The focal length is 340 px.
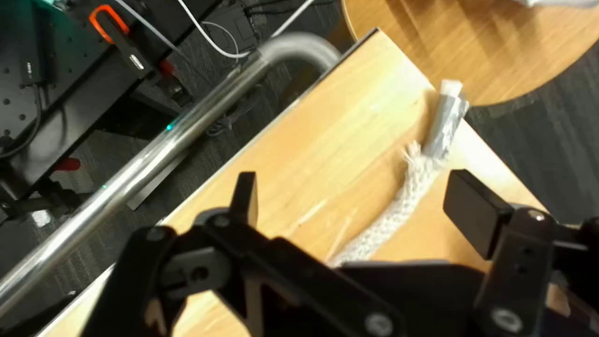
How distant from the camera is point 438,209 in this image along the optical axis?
27.3cm

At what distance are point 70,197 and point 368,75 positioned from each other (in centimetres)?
45.9

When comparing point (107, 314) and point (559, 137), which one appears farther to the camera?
point (559, 137)

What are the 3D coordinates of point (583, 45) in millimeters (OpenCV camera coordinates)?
(333, -148, 405)

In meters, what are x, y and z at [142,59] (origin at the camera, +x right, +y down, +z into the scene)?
(-0.176, -0.123, 0.380)

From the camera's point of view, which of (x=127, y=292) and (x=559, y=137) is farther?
(x=559, y=137)

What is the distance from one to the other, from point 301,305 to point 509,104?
1.309 m

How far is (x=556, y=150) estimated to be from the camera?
1159 millimetres

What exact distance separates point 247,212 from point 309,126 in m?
0.162

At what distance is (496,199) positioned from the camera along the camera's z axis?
0.129m

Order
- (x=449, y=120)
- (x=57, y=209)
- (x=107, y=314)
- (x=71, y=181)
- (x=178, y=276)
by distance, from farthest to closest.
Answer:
(x=71, y=181)
(x=57, y=209)
(x=449, y=120)
(x=178, y=276)
(x=107, y=314)

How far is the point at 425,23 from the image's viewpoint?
408 mm

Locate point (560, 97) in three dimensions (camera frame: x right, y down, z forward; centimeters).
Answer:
(87.0, -24.4, 115.4)

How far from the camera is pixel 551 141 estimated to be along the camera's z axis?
3.798ft

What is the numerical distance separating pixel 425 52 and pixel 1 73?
1.630 feet

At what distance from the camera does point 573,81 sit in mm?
1153

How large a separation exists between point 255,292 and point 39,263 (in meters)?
0.296

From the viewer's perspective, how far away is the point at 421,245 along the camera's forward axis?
0.895 feet

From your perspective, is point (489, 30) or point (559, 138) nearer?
point (489, 30)

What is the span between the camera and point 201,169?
3.987 feet

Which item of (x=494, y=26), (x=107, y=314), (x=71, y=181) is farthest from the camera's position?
(x=71, y=181)

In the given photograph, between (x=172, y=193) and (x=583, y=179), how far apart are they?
1.411 meters

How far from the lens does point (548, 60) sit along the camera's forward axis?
1.343ft
